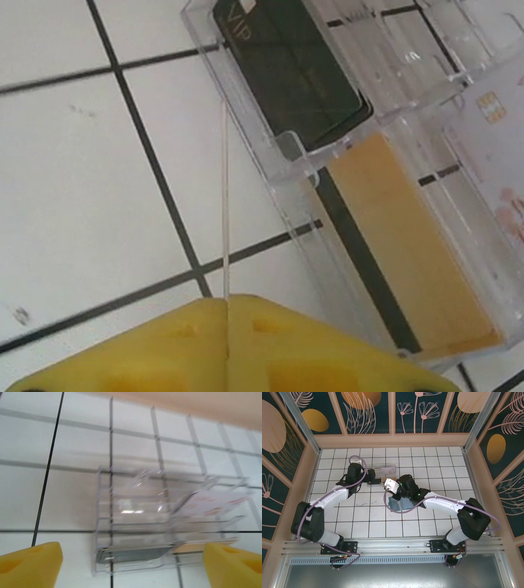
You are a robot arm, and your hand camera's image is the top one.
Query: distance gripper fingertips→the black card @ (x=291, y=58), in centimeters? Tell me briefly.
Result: 18.3 cm, roughly.
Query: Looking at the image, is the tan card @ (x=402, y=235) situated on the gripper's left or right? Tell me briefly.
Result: That's right.
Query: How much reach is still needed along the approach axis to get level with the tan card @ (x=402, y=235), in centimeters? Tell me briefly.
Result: 12.0 cm in the pointing direction.
